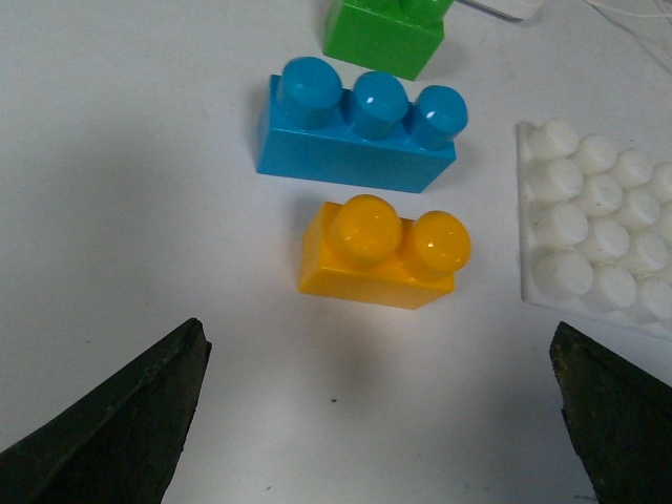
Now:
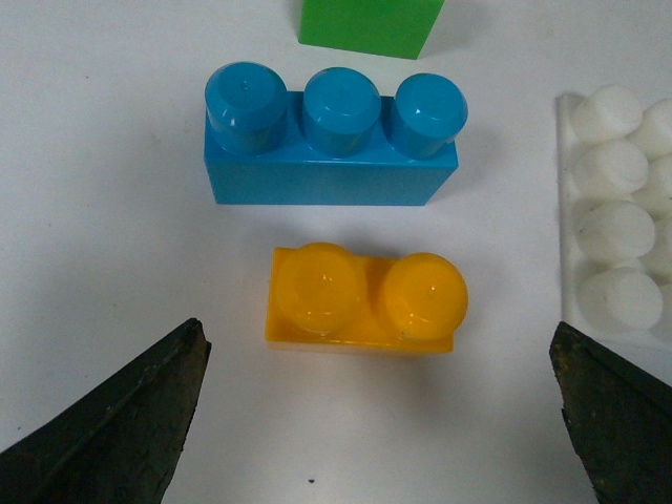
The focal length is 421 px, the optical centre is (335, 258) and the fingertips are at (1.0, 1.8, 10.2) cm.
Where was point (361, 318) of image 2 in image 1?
[390, 259]
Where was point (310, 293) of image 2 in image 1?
[366, 228]
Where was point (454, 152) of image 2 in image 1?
[452, 148]
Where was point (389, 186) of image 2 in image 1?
[400, 171]
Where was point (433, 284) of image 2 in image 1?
[449, 230]
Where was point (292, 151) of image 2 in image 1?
[336, 131]
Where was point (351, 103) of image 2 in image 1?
[389, 98]
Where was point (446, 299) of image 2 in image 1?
[459, 242]
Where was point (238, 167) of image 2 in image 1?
[292, 139]
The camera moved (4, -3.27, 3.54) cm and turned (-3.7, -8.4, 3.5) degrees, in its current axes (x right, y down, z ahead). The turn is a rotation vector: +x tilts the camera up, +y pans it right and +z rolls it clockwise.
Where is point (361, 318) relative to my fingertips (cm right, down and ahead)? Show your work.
Match in image 1: (390, 259)
Lens distortion: small
With the camera's turn undone = (390, 259) rotated by (3.7, 8.4, -3.5) degrees = (454, 226)
Parallax in x = 454 − 361 = 93 px
Pixels from centre = 454 − 335 = 119 px
Depth = (focal length × move right − pixels from centre × move ahead) ÷ parallax = (421 × 4 − 119 × 3.54) ÷ 93 = (1684 − 421.26) ÷ 93 = 1262.74 ÷ 93 = 13.6 cm
Right of the camera = (x − centre x) × depth ÷ focal length = (361 − 335) × 13.6 ÷ 421 = 0.8 cm
Down from the camera = (y − centre y) × depth ÷ focal length = (318 − 258) × 13.6 ÷ 421 = 1.9 cm
Offset = (right, down, depth) − fingertips = (0.8, 1.9, 13.6) − (1.0, 1.8, 10.2) = (-0.2, 0.1, 3.4) cm
Between the fingers? no
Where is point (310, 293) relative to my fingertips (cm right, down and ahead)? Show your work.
Match in image 1: (366, 228)
Lens distortion: small
With the camera's turn undone = (366, 228) rotated by (3.7, 8.4, -3.5) degrees = (427, 196)
Parallax in x = 427 − 310 = 117 px
Pixels from centre = 427 − 335 = 92 px
Depth = (focal length × move right − pixels from centre × move ahead) ÷ parallax = (421 × 4 − 92 × 3.54) ÷ 117 = (1684 − 325.68) ÷ 117 = 1358.32 ÷ 117 = 11.6 cm
Right of the camera = (x − centre x) × depth ÷ focal length = (310 − 335) × 11.6 ÷ 421 = -0.7 cm
Down from the camera = (y − centre y) × depth ÷ focal length = (293 − 258) × 11.6 ÷ 421 = 1.0 cm
Offset = (right, down, depth) − fingertips = (-0.7, 1.0, 11.6) − (1.0, 1.8, 10.2) = (-1.7, -0.8, 1.4) cm
Between the fingers? no
